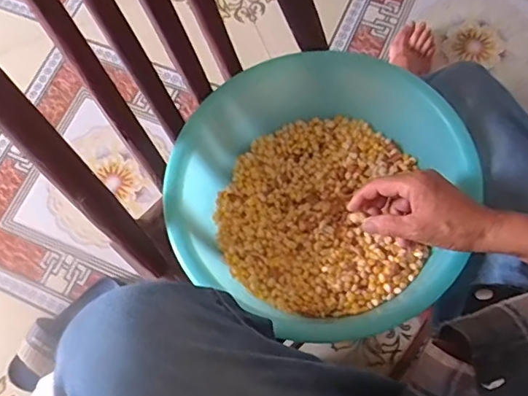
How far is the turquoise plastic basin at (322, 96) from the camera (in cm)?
60.6
